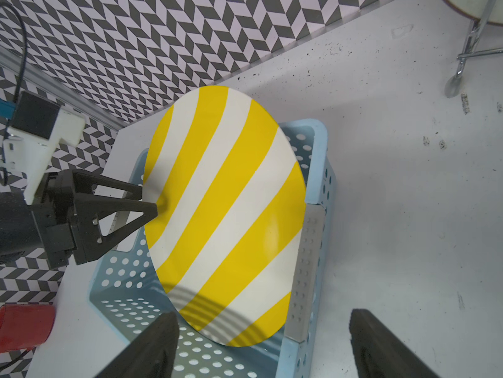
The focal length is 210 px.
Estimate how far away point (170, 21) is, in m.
0.358
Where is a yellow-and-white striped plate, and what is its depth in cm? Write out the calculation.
Pixel: (223, 181)
Edge pixels: (199, 331), (241, 93)
Size in pixels = √((241 − 199)² + (331 − 93)²) = 242 px
Physical size ≈ 23.8 cm
Distance from the camera = focal length × physical size ÷ size in pixels = 210 × 23.8 ÷ 242 = 20.7 cm
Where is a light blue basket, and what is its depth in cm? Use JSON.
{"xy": [129, 300], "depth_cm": 29.5}
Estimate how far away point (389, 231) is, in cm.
18.8
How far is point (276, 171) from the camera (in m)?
0.174
